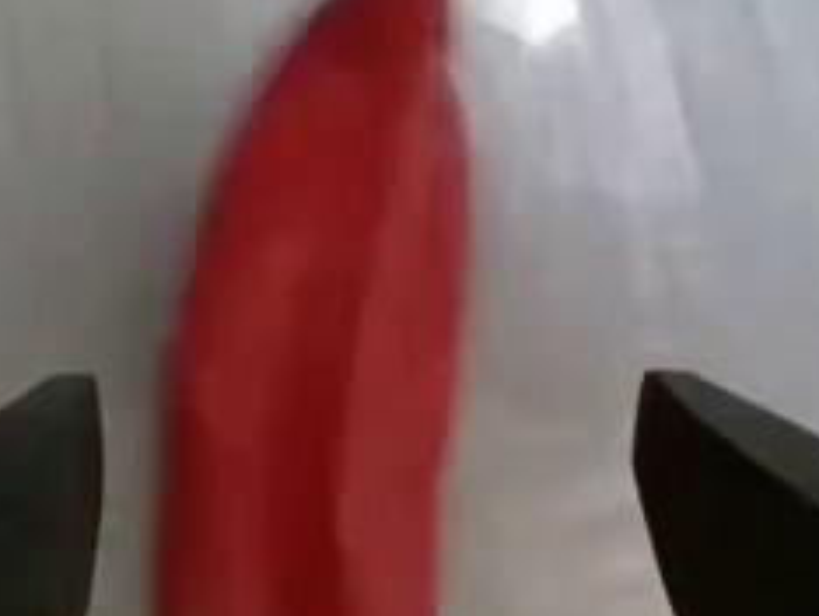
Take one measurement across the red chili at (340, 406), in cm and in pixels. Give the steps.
Real size ≈ 3.6 cm
Edges: (167, 391), (450, 416)
Size in pixels = sqrt((450 - 167)^2 + (416 - 391)^2) = 284 px
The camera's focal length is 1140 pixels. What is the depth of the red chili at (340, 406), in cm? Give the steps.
Depth = focal length * real size / size in pixels = 1140 * 3.6 / 284 = 14.5 cm
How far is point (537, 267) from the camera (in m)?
0.164
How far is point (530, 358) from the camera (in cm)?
16.5
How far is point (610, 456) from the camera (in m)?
0.165
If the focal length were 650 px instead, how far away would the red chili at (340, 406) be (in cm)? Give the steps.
Depth = focal length * real size / size in pixels = 650 * 3.6 / 284 = 8.2 cm
